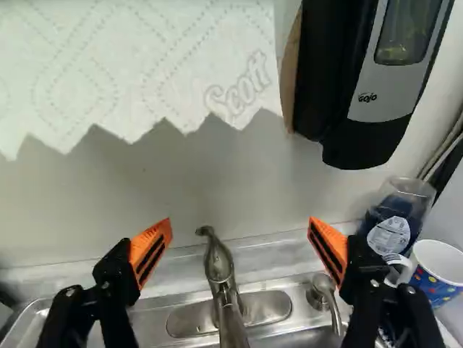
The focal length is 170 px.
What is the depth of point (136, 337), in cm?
33.9
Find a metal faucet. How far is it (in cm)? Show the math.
Position in the image: (219, 268)
Edges: (211, 290), (236, 285)
Size in the image = √((236 - 211)² + (290 - 285)²) = 25 px
Actual size ≈ 4.2 cm
Depth = focal length × actual size / size in the image = 170 × 4.2 / 25 = 28.6 cm
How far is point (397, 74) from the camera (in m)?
0.164
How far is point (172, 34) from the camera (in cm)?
6.1
